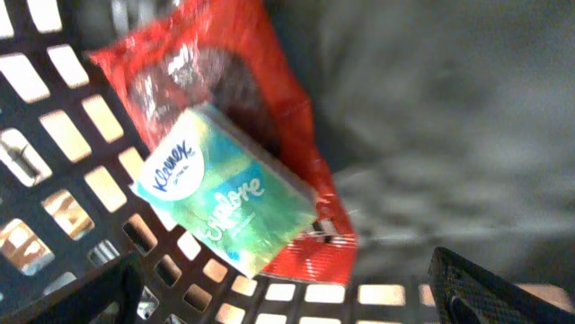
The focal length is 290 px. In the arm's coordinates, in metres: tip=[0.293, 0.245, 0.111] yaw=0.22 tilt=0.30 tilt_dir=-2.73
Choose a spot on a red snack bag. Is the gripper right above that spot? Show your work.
Red snack bag: at (204, 55)
Going straight down, the gripper lands at: (332, 146)
Offset right in the image ≈ -0.062 m
Offset up in the image ≈ 0.051 m
Image right, in the arm's axes = (cos(yaw), sin(yaw)) = (cos(0.22), sin(0.22)) = (0.976, 0.218)
Image up, in the arm's axes = (-sin(yaw), cos(yaw)) = (-0.218, 0.976)
Move = offset right × image right + offset up × image up = -0.062 × (0.976, 0.218) + 0.051 × (-0.218, 0.976) = (-0.072, 0.036) m
Goal = tip + move = (0.293, 0.245) + (-0.072, 0.036) = (0.221, 0.281) m
Distance to move = √((-0.072)² + 0.036²) = 0.080 m
Lined up (within 0.02 m)? 0.080 ≥ 0.02, so no
